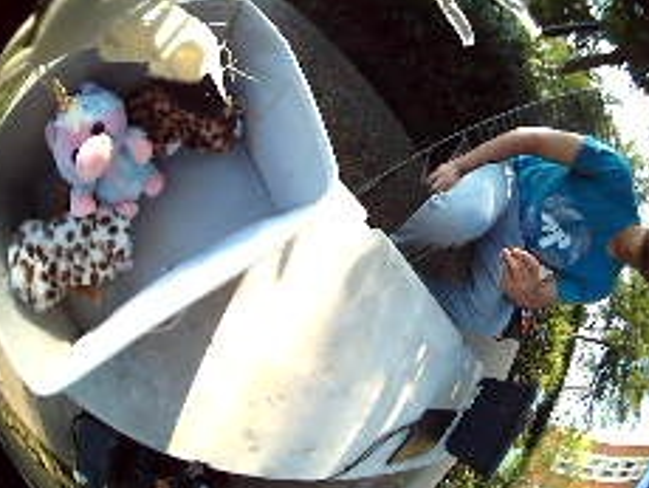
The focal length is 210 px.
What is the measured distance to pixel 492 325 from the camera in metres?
0.552

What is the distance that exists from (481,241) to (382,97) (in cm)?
100.5

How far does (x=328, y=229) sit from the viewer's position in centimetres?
35.4

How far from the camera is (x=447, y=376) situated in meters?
0.587

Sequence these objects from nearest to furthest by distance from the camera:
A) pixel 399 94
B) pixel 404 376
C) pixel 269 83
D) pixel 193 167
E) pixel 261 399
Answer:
pixel 269 83
pixel 193 167
pixel 261 399
pixel 404 376
pixel 399 94

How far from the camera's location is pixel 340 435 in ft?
1.251

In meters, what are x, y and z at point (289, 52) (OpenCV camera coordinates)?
(-0.032, -0.161, 0.138)

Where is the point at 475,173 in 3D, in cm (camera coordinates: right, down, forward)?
(40.4, -19.0, 47.2)

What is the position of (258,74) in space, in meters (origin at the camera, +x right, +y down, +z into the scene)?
(-0.068, -0.168, 0.171)

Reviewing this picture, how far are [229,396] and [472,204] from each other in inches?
24.16

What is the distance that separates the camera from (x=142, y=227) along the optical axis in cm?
21.1

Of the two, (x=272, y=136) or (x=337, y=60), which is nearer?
(x=272, y=136)

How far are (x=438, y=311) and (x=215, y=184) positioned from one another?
0.598 m

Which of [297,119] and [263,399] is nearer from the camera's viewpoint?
[297,119]

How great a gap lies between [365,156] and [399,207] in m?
0.347

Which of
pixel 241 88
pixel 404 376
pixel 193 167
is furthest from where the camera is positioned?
pixel 404 376

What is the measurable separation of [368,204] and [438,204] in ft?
1.831

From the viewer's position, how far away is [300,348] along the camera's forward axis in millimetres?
330

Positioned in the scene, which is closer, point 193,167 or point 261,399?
point 193,167

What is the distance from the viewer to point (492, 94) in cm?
74.6

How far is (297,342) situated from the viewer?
1.076ft

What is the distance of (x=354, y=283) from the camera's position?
0.381 meters

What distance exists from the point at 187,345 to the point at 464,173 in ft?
2.548
